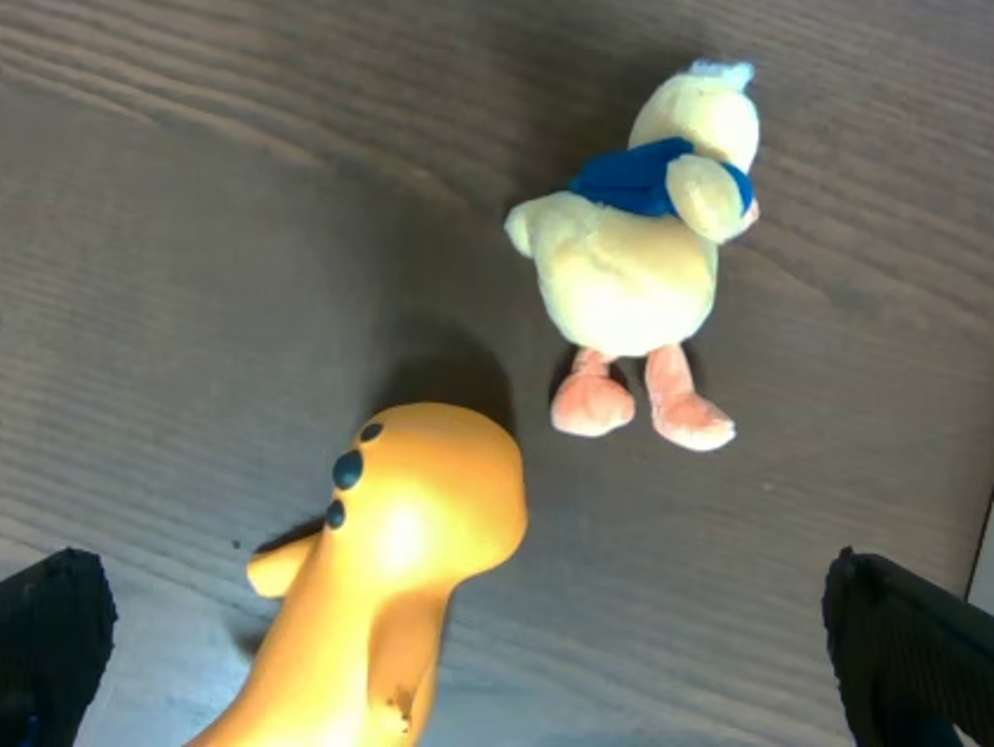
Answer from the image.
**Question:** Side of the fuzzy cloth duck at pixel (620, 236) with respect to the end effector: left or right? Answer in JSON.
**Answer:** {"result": "right"}

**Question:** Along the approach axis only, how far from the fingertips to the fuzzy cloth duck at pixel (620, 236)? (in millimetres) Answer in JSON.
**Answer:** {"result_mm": 176}

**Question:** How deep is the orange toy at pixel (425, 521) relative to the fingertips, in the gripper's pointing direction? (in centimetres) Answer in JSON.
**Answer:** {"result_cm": 11.9}

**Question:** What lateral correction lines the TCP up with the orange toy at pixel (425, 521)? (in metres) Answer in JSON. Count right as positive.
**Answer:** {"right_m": -0.011}

